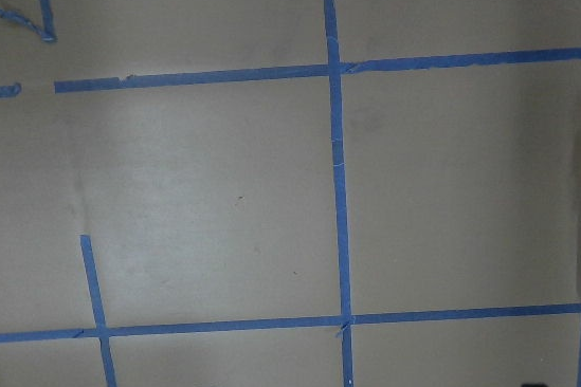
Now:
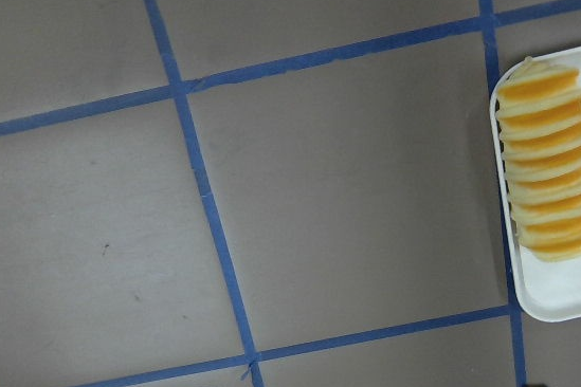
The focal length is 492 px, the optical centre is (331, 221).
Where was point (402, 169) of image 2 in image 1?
[513, 167]
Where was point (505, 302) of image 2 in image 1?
[580, 301]
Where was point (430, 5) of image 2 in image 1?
[561, 31]
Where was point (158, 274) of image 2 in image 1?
[280, 230]
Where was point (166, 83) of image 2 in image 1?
[326, 61]
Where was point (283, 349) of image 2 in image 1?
[375, 315]
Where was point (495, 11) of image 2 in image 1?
out of view
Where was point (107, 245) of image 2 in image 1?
[241, 197]
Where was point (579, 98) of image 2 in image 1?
out of view
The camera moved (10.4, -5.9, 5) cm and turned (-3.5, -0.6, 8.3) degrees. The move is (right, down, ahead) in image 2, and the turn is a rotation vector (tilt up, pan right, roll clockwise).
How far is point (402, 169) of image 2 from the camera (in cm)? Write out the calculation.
In image 1: (513, 167)
Lens distortion: small
With the camera's turn undone = (513, 167) rotated by (3.5, 0.6, -8.3) degrees = (509, 110)
Parallax in x = 509 - 402 = 107 px
Pixels from centre = 509 - 331 = 178 px
Depth = (focal length × move right - pixels from centre × move ahead) / parallax = (492 × 10.4 - 178 × 5) / 107 = (5116.8 - 890) / 107 = 4226.8 / 107 = 39.5 cm
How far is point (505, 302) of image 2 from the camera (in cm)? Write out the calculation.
In image 1: (580, 301)
Lens distortion: small
With the camera's turn undone = (580, 301) rotated by (3.5, 0.6, -8.3) degrees = (592, 234)
Parallax in x = 592 - 505 = 87 px
Pixels from centre = 592 - 331 = 261 px
Depth = (focal length × move right - pixels from centre × move ahead) / parallax = (492 × 10.4 - 261 × 5) / 87 = (5116.8 - 1305) / 87 = 3811.8 / 87 = 43.8 cm
